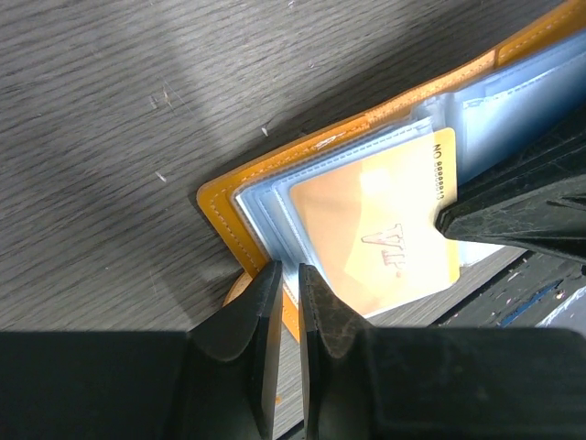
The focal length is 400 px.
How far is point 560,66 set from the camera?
12.0 cm

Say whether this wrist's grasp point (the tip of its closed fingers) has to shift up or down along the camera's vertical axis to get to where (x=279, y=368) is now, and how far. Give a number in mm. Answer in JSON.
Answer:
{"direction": "down", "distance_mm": 53}

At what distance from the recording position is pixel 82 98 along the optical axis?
0.096m

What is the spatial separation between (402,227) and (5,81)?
124mm

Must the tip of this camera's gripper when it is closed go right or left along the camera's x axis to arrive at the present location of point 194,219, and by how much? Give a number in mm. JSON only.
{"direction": "left", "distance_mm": 29}

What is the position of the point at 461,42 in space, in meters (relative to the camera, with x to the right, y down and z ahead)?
(0.064, -0.068, 0.150)

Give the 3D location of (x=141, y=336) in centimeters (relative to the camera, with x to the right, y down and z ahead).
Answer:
(-1.3, 1.0, 3.4)

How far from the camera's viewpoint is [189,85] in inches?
4.22

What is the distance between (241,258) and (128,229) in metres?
0.039

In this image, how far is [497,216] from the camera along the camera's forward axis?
13.5 centimetres

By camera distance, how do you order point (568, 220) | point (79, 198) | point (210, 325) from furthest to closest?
point (568, 220)
point (79, 198)
point (210, 325)

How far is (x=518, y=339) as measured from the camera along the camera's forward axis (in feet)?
0.111

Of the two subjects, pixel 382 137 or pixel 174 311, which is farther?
pixel 174 311

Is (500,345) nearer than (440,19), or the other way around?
(500,345)

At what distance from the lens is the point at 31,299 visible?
0.370 feet

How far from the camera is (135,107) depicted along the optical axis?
0.337 feet

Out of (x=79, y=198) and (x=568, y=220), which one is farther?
(x=568, y=220)

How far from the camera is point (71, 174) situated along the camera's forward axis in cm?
10.3

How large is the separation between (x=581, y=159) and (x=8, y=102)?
15.5cm

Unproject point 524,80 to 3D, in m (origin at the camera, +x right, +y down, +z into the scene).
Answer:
(0.071, -0.043, 0.121)

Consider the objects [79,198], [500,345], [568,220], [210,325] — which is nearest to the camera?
[500,345]

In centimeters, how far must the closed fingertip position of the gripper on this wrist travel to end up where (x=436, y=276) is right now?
6.5

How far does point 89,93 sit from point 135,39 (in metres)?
0.017

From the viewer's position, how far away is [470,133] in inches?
5.08

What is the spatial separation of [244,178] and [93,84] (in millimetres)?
47

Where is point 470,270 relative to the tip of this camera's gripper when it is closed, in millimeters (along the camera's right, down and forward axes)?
(113, 13, 96)

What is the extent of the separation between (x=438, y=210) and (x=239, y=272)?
0.077m
